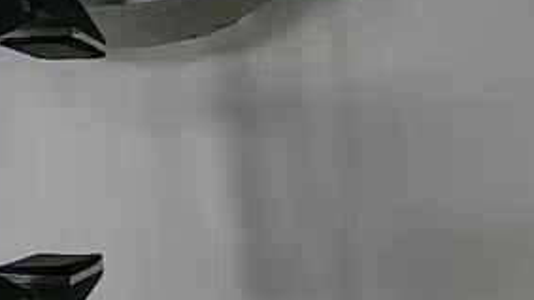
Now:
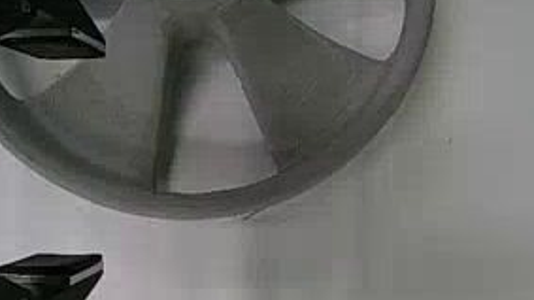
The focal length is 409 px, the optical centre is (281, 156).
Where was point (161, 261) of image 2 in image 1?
[129, 109]
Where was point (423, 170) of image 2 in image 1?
out of view
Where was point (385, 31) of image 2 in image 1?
out of view
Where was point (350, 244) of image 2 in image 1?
[327, 65]
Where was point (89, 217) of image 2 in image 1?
[47, 75]
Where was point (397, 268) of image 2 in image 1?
[381, 84]
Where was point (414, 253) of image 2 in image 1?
[397, 66]
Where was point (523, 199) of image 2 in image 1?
out of view
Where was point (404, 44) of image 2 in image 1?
out of view
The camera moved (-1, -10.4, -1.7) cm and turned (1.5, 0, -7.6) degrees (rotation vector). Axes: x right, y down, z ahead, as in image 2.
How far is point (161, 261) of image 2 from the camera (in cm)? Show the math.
Same point in image 1: (129, 109)
Lens distortion: small
With the camera's turn undone = (129, 109) rotated by (-1.5, 0, 7.6) degrees = (136, 100)
Parallax in y = 100 - 261 = -161 px
Pixels from centre = 100 - 156 = -56 px
Depth = (focal length × move down - pixels from centre × move ahead) / parallax = (409 × (-10.4) - (-56) × (-1.7)) / (-161) = (-4253.6 - 95.2) / (-161) = -4348.8 / (-161) = 27.0 cm
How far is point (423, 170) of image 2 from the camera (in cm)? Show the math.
Same point in image 1: out of view, so can't triangulate
Estimated depth ≈ 27.4 cm
